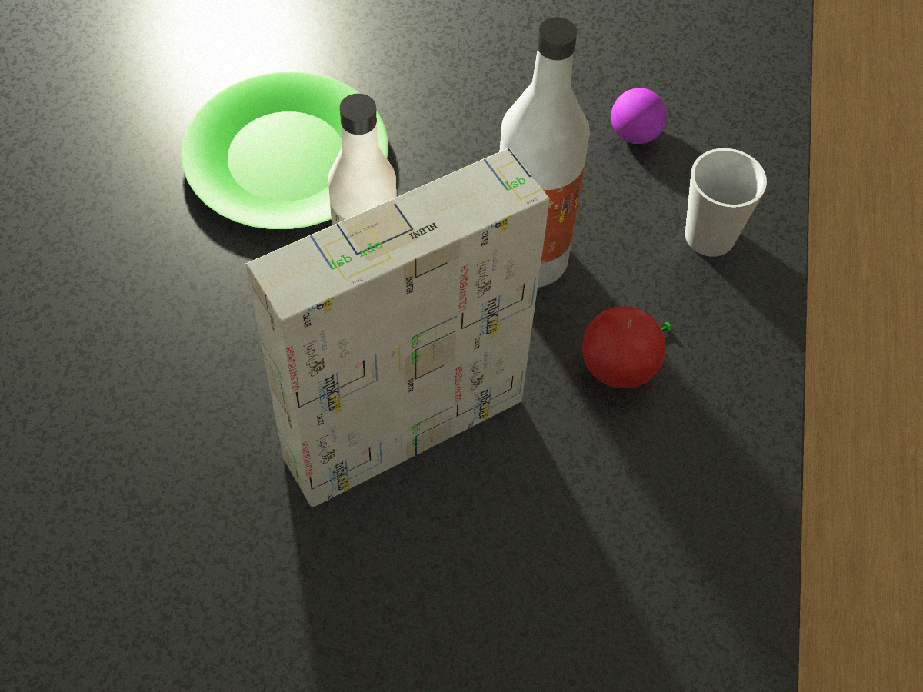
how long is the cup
0.3 ft
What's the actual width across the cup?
0.2 ft
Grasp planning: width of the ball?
0.2 ft
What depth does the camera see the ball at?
4.3 ft
